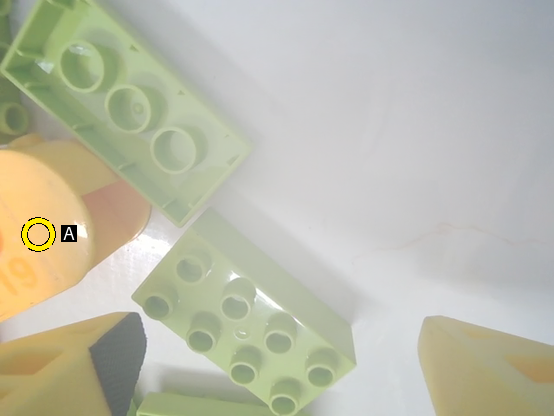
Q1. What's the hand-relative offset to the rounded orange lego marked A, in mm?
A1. left 59, up 29 and forward 1

